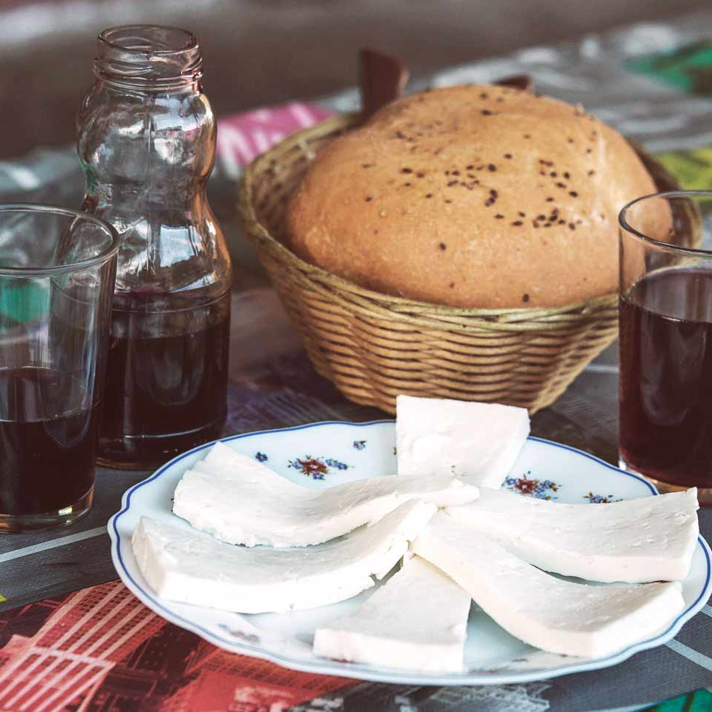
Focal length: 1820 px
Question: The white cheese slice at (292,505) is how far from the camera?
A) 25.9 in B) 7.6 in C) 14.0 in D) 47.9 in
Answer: A)

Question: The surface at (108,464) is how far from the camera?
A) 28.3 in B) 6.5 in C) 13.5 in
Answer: A)

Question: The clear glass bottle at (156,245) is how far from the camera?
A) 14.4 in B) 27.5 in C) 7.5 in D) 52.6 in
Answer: B)

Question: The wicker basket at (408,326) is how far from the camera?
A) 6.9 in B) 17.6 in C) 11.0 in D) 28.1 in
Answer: D)

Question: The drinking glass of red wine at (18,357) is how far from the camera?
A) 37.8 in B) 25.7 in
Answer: B)

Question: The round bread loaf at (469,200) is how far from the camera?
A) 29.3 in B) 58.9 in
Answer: A)

